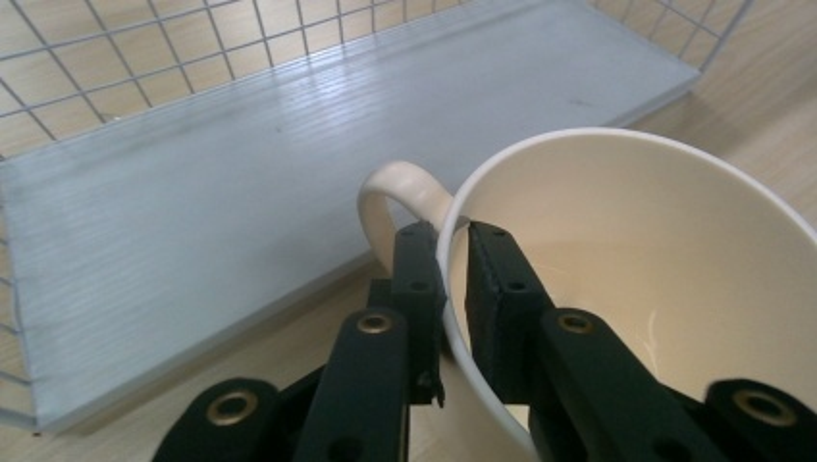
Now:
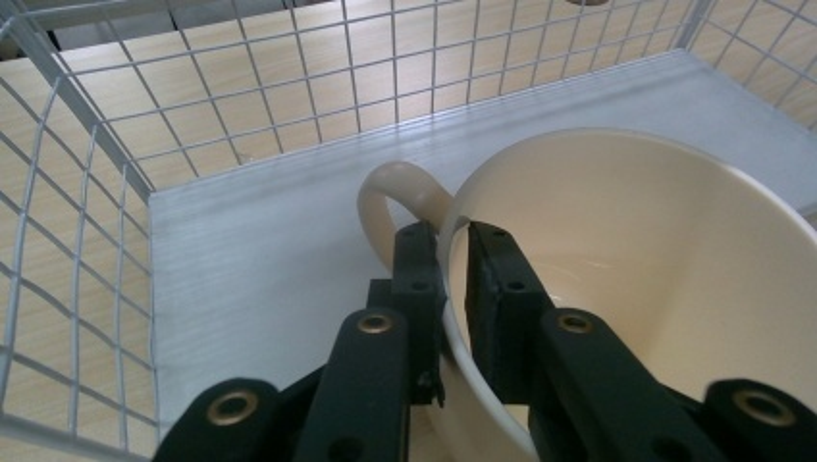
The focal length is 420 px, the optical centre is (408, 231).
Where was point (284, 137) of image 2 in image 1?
[148, 90]
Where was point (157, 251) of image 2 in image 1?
[13, 219]
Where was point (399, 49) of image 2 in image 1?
out of view
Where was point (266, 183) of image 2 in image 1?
[135, 138]
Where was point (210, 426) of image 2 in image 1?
on the gripper
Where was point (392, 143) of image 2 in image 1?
[269, 87]
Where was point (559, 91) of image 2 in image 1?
[431, 24]
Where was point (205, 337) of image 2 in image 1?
[82, 294]
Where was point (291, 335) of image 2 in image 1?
[177, 277]
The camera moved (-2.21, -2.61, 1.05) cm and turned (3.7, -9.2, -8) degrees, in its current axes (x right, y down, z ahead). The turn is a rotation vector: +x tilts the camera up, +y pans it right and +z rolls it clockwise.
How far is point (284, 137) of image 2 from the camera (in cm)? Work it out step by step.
In image 1: (148, 90)
Lens distortion: small
Corrected for the turn = (148, 90) rotated by (-3.7, 9.2, 8) degrees = (255, 102)
Shift in y = 102 - 137 = -35 px
Pixels from centre = 102 - 231 = -129 px
Depth = (focal length * move down - pixels from centre * move ahead) / shift = (420 * (-2.61) - (-129) * 1.05) / (-35) = (-1096.2 - (-135.45)) / (-35) = -960.75 / (-35) = 27.4 cm
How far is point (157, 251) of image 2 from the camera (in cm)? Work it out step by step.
In image 1: (13, 219)
Lens distortion: small
Corrected for the turn = (13, 219) rotated by (-3.7, 9.2, 8) degrees = (128, 202)
Shift in y = 202 - 251 = -49 px
Pixels from centre = 202 - 231 = -29 px
Depth = (focal length * move down - pixels from centre * move ahead) / shift = (420 * (-2.61) - (-29) * 1.05) / (-49) = (-1096.2 - (-30.45)) / (-49) = -1065.75 / (-49) = 21.8 cm
